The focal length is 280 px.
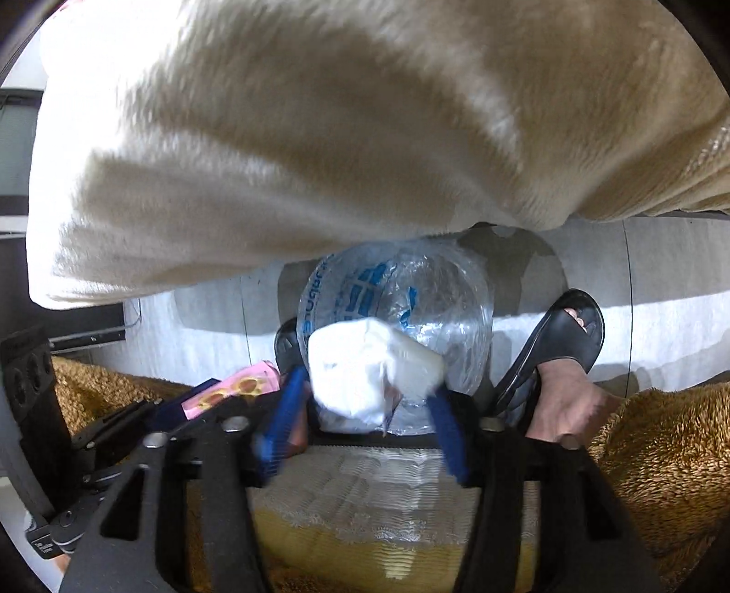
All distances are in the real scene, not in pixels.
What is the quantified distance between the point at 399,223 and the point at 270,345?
0.56m

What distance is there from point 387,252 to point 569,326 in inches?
11.66

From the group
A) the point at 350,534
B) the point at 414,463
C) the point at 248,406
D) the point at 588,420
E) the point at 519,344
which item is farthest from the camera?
the point at 519,344

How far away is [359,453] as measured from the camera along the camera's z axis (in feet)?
1.20

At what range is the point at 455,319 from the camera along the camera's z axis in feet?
1.36

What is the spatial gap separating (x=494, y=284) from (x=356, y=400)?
0.38 m

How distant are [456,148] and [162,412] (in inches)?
7.71

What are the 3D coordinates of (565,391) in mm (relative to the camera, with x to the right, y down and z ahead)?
(222, 103, 240)

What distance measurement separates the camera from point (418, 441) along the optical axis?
0.42 metres

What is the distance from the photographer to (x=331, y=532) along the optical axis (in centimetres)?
21.0

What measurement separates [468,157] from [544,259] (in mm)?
416

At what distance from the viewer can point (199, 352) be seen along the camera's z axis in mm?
720

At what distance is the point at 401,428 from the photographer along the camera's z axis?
308 millimetres

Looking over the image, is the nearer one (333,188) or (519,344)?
(333,188)

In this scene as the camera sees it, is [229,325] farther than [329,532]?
Yes

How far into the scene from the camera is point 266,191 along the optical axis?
2.39 inches

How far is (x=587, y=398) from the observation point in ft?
0.67

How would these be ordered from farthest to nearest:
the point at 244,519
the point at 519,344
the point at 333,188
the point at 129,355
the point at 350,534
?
the point at 129,355
the point at 519,344
the point at 350,534
the point at 333,188
the point at 244,519

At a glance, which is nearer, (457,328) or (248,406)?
(248,406)

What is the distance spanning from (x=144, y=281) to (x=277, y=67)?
0.581 ft

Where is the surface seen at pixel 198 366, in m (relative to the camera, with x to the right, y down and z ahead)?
(-0.507, 0.212, 0.730)

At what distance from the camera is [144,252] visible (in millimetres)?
92

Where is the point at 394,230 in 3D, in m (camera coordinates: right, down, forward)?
(0.011, -0.025, 0.107)
